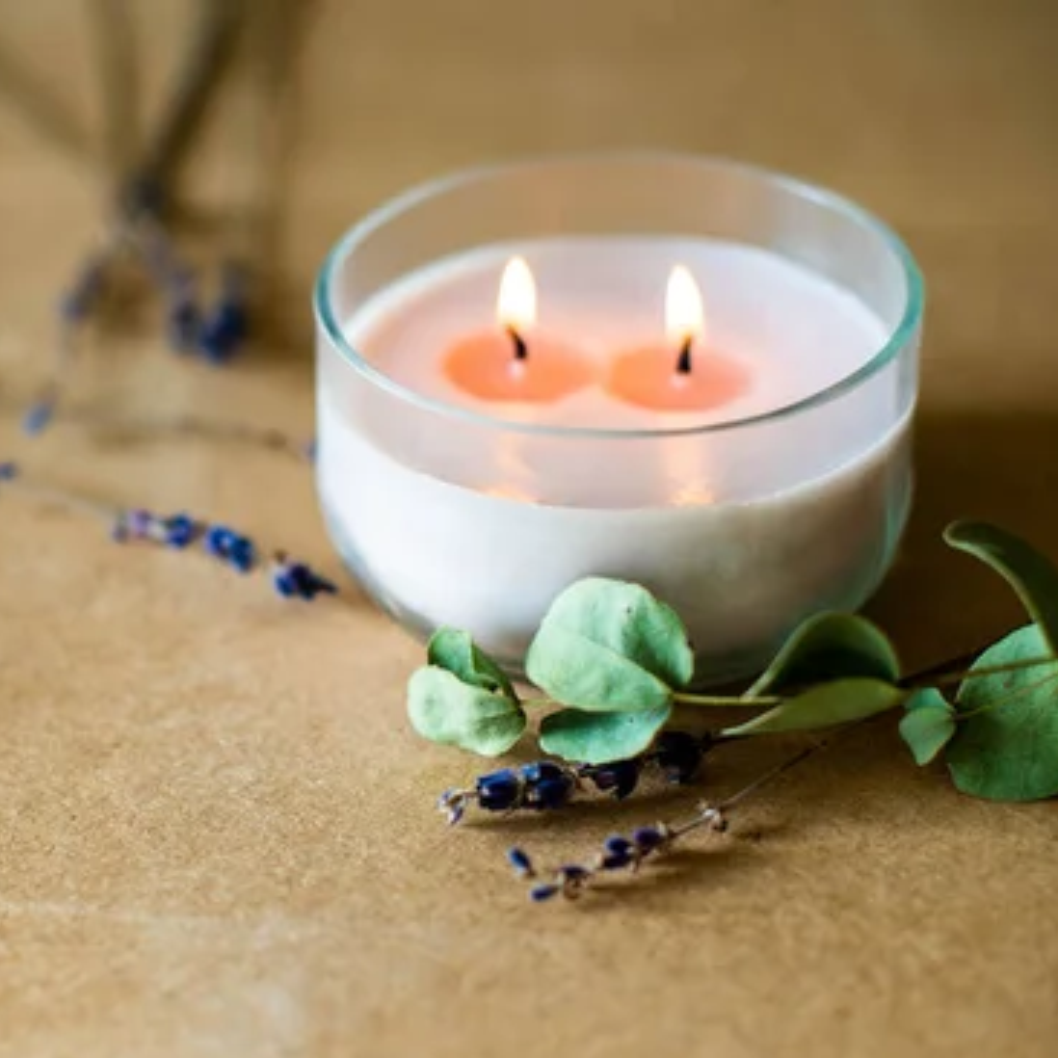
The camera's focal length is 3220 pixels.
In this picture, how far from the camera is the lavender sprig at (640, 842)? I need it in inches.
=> about 20.7 inches
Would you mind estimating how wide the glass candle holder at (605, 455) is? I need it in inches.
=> about 4.0 inches
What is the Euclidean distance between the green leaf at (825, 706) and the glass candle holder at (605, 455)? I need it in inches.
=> about 2.1 inches
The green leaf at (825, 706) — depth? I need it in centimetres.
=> about 52.0 centimetres
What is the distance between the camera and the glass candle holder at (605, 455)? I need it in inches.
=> about 20.9 inches
